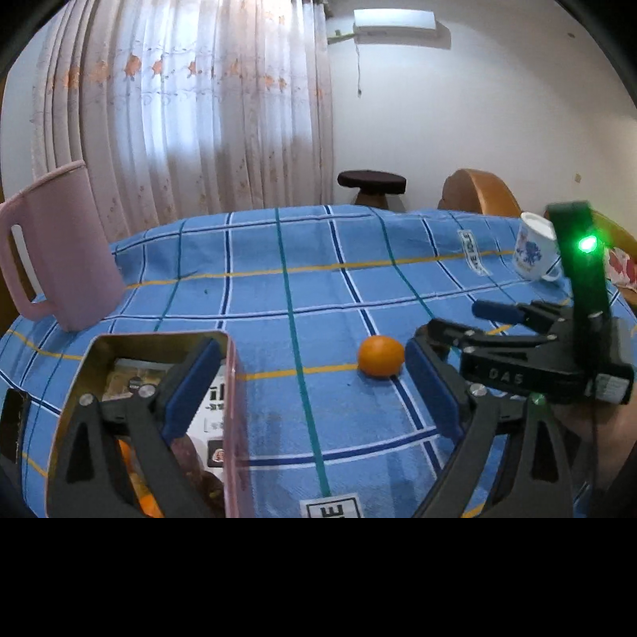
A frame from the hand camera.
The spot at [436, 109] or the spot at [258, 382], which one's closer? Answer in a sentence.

Comparing the spot at [258, 382] with the spot at [436, 109], the nearer to the camera is the spot at [258, 382].

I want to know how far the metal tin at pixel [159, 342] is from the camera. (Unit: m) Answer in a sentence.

The camera sees the metal tin at pixel [159, 342] at a depth of 0.18 metres.

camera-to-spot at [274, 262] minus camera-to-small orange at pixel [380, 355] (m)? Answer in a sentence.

The depth offset of the spot at [274, 262] relative to the small orange at pixel [380, 355] is 0.15 metres.

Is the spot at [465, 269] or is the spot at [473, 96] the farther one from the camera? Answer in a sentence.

Seen from the camera, of the spot at [465, 269] and the spot at [473, 96] the further one is the spot at [473, 96].

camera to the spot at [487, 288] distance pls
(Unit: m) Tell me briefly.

The spot at [487, 288] is at a depth of 0.29 metres.

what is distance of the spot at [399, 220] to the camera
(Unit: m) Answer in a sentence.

The spot at [399, 220] lies at roughly 0.36 metres from the camera.

